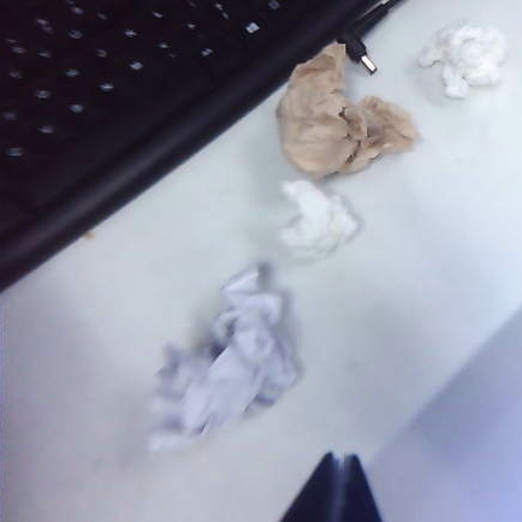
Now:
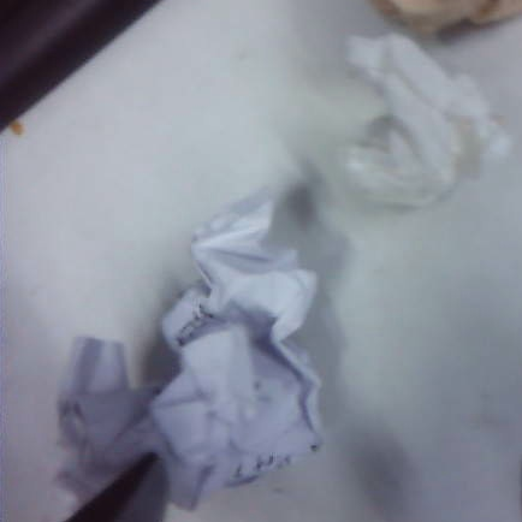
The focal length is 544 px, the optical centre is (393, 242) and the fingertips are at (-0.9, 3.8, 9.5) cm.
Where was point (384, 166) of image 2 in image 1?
[298, 236]
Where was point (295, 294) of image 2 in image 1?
[274, 304]
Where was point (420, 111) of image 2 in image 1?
[313, 211]
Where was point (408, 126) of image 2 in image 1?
[308, 218]
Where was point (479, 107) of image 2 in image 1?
[341, 209]
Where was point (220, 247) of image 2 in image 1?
[235, 289]
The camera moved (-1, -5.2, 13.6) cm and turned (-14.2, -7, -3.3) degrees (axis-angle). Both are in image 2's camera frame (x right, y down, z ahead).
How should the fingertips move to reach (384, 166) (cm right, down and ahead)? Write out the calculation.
Match in image 1: (298, 236)
Lens distortion: small
Without the rotation = (298, 236) rotated by (14.2, 7, 3.3) degrees = (368, 95)
Parallax in y = 95 - 166 = -71 px
Pixels from centre = 95 - 242 = -147 px
Depth = (focal length * move down - pixels from centre * move ahead) / parallax = (544 * (-5.2) - (-147) * 13.6) / (-71) = (-2828.8 - (-1999.2)) / (-71) = -829.6 / (-71) = 11.7 cm
Right of the camera = (x - centre x) * depth / focal length = (384 - 393) * 11.7 / 544 = -0.2 cm
Down from the camera = (y - centre y) * depth / focal length = (166 - 242) * 11.7 / 544 = -1.6 cm
From the fingertips = (right, down, depth) - fingertips = (-0.2, -1.6, 11.7) - (-0.9, 3.8, 9.5) = (0.7, -5.4, 2.2) cm
Between the fingers? no
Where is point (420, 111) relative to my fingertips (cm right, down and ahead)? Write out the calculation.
Match in image 1: (313, 211)
Lens distortion: small
Without the rotation = (313, 211) rotated by (14.2, 7, 3.3) degrees = (384, 69)
Parallax in y = 69 - 111 = -42 px
Pixels from centre = 69 - 242 = -173 px
Depth = (focal length * move down - pixels from centre * move ahead) / parallax = (544 * (-5.2) - (-173) * 13.6) / (-42) = (-2828.8 - (-2352.8)) / (-42) = -476 / (-42) = 11.3 cm
Right of the camera = (x - centre x) * depth / focal length = (420 - 393) * 11.3 / 544 = 0.6 cm
Down from the camera = (y - centre y) * depth / focal length = (111 - 242) * 11.3 / 544 = -2.7 cm
From the fingertips = (right, down, depth) - fingertips = (0.6, -2.7, 11.3) - (-0.9, 3.8, 9.5) = (1.5, -6.5, 1.8) cm
Between the fingers? no
